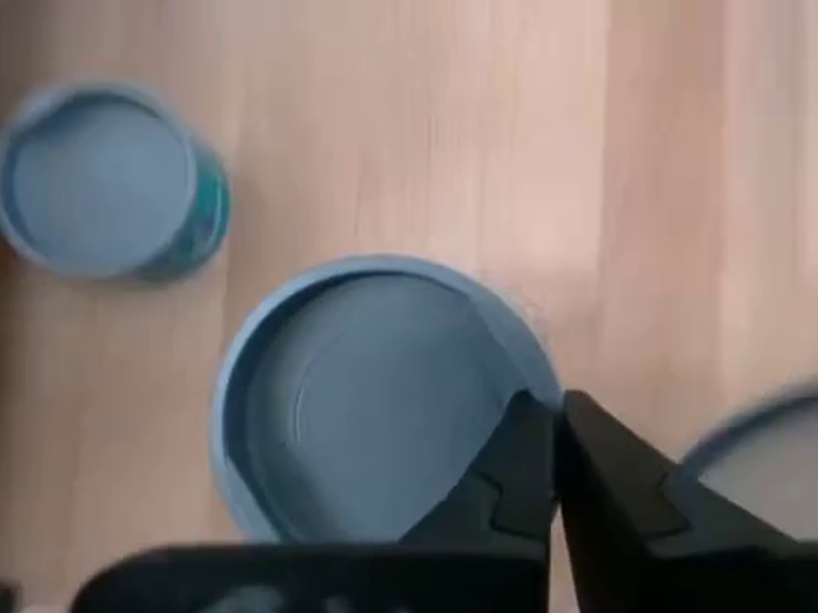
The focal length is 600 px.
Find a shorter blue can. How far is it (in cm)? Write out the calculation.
Location: (109, 190)
Endpoints: (105, 276), (114, 85)
Size in pixels = √((114 − 105)² + (276 − 85)²) = 191 px
True size ≈ 6.3 cm
Depth = focal length × true size / size in pixels = 600 × 6.3 / 191 = 19.8 cm
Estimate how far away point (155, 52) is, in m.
0.222
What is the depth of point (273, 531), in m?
0.109
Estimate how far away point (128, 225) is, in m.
0.193
